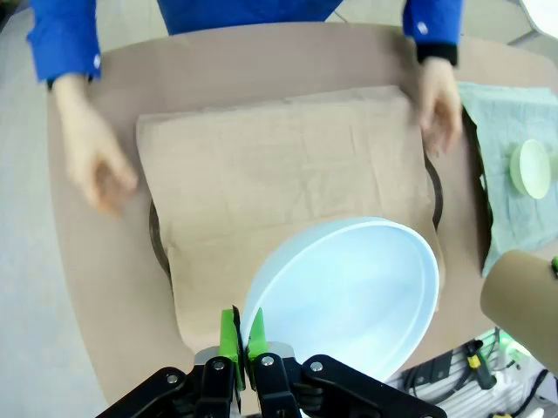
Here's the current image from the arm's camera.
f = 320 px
- Tell me the distance from the viewpoint to point <57, 166>. In cm, please.
- 39.1 centimetres
- Which is further into the scene, point <398, 378> or point <199, 135>?
- Point <398, 378>
- point <420, 376> or point <241, 32> nearer to camera
- Point <241, 32>
- Give me the range from the camera to point <146, 155>. In cm, please.
- 39.2 centimetres
- What distance separates the tan cloth mat @ <279, 174> from the camera? In cm, please.
- 42.9 centimetres
- need distance the tan cloth mat @ <279, 174> to point <241, 32>
In cm, please.
- 23.0 centimetres
- What is the depth value of point <354, 56>? In cm, please.
- 45.1 centimetres
